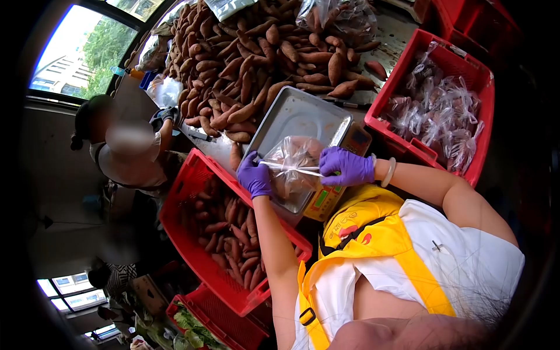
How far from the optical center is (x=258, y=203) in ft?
1.490

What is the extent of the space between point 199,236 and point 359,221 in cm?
76.3

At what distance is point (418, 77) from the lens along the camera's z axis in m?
0.554

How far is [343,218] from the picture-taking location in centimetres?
41.2

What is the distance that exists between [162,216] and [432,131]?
1175 mm

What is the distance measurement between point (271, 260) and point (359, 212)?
23.6 centimetres

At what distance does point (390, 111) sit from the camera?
0.535 m

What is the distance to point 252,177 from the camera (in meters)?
0.467

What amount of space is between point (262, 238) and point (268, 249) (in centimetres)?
3.2

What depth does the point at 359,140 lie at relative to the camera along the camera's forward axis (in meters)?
0.524

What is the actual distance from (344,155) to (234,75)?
55.0 cm

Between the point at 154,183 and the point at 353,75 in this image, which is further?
the point at 154,183

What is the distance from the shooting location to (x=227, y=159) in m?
0.713

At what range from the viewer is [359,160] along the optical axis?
0.371 meters

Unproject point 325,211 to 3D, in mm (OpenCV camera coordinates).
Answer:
(114, 118, 562)

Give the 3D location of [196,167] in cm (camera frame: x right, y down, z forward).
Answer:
(-41.5, -3.3, 72.4)

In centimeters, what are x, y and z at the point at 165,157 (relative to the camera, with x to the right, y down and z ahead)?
(-70.4, -10.0, 83.4)

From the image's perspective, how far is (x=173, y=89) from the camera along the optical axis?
0.777 m

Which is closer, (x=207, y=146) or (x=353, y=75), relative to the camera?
(x=353, y=75)

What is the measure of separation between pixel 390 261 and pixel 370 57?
2.394ft

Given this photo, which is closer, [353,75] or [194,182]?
[353,75]
